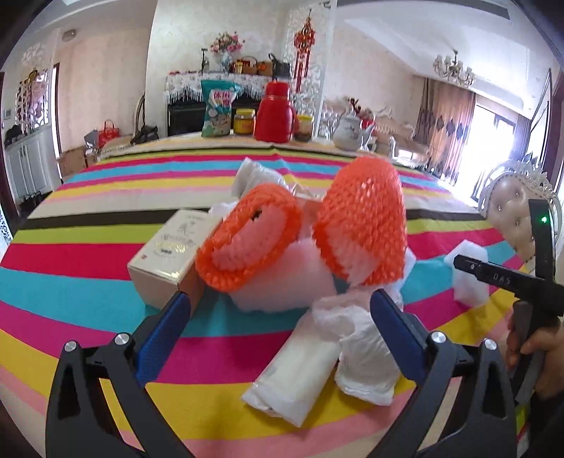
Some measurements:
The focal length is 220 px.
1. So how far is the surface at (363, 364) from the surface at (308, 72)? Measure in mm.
2765 millimetres
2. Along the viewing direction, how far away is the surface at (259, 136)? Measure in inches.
28.5 inches
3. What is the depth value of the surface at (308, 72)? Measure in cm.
204.2 centimetres
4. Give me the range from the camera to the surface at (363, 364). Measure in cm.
10.8 centimetres
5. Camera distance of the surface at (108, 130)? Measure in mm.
2404 millimetres
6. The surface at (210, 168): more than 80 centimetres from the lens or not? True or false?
False
